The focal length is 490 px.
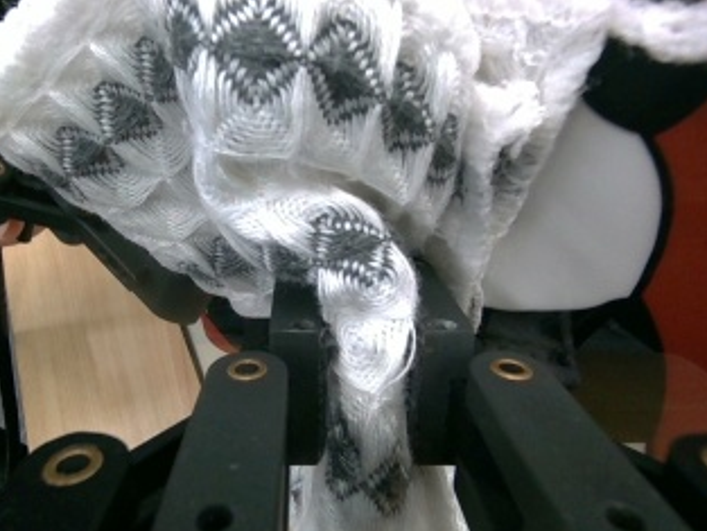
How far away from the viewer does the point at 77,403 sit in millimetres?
329

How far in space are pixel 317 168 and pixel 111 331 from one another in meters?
0.330

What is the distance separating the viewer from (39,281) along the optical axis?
0.376 meters

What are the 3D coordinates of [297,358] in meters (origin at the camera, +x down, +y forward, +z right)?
(0.015, 0.076, -0.009)

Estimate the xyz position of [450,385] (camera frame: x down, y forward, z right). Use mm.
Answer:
(19, 78, 15)

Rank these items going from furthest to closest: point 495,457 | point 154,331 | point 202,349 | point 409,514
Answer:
point 154,331 > point 202,349 > point 409,514 > point 495,457

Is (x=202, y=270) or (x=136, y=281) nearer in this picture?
(x=202, y=270)

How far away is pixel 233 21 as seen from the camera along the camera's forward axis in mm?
67

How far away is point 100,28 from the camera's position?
6.9 cm

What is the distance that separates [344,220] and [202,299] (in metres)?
0.078

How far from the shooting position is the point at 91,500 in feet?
0.163

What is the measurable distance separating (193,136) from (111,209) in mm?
22

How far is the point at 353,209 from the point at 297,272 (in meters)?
0.015

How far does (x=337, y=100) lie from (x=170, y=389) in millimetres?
304

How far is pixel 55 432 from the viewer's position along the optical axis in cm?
32.0

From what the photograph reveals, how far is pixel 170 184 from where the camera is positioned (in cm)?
8.3

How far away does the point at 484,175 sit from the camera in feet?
0.275

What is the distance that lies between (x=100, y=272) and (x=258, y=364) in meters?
0.357

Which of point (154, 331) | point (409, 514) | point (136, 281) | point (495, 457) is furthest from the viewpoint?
point (154, 331)

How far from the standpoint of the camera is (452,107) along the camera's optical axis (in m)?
0.078

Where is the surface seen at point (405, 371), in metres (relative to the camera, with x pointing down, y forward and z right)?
(0.017, 0.078, 0.008)

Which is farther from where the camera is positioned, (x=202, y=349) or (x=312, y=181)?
(x=202, y=349)
